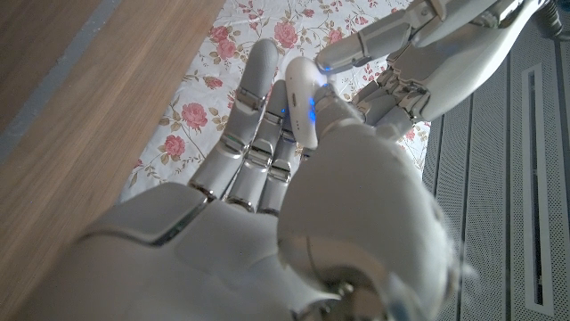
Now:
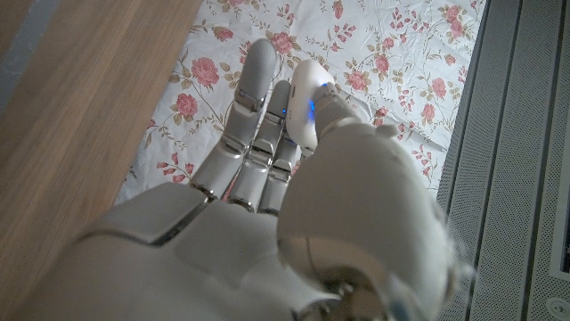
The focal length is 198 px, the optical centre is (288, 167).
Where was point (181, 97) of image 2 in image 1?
[169, 138]
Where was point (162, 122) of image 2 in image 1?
[149, 162]
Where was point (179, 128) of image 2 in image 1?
[165, 168]
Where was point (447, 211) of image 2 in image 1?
hidden
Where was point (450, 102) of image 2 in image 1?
[419, 144]
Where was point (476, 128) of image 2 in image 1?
[447, 164]
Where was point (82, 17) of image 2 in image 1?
[85, 82]
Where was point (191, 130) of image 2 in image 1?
[177, 169]
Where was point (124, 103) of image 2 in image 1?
[113, 148]
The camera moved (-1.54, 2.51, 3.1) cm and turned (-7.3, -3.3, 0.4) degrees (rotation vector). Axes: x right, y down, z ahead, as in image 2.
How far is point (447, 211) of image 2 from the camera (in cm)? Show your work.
In image 1: hidden, so can't triangulate
Depth ≈ 113.5 cm
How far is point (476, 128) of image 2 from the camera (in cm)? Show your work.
In image 1: (447, 164)
Lens distortion: small
Corrected for the turn = (447, 164) rotated by (7.3, 3.3, -0.4) degrees = (468, 137)
Shift in y = 137 - 128 = 9 px, too small to triangulate
Depth ≈ 118.5 cm
